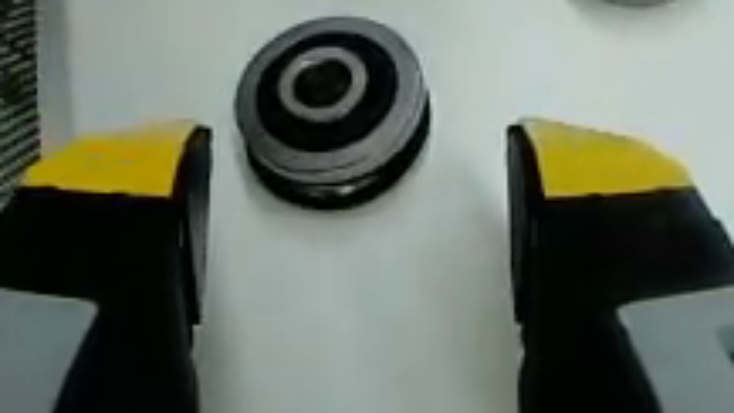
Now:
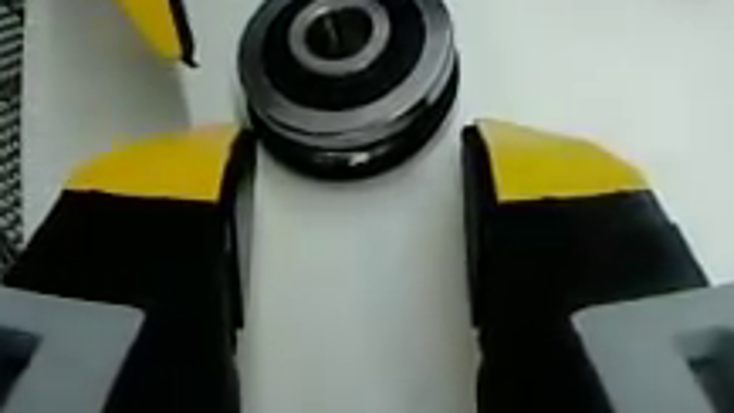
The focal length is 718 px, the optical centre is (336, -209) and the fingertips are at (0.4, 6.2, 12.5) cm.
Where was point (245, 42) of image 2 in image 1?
[240, 89]
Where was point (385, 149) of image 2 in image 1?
[368, 182]
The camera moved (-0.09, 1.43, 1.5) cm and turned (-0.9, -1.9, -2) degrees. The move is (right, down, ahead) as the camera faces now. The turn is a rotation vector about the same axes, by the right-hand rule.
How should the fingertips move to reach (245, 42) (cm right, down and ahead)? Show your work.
Same point in image 1: (240, 89)
Lens distortion: too large to triangulate
Estimated depth ~ 13.6 cm
Right of the camera ~ -1.8 cm
Down from the camera ~ 5.0 cm
From the fingertips = (right, down, depth) - fingertips = (-1.8, 5.0, 13.6) - (0.4, 6.2, 12.5) = (-2.2, -1.2, 1.1) cm
Would the fingertips close on that exact spot? maybe
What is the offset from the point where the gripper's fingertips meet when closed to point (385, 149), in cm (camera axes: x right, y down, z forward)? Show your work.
Same point in image 1: (368, 182)
Lens distortion: too large to triangulate
Estimated depth ~ 11.7 cm
Right of the camera ~ 0.9 cm
Down from the camera ~ 6.4 cm
From the fingertips = (right, down, depth) - fingertips = (0.9, 6.4, 11.7) - (0.4, 6.2, 12.5) = (0.5, 0.2, -0.8) cm
Would the fingertips close on that exact spot? yes
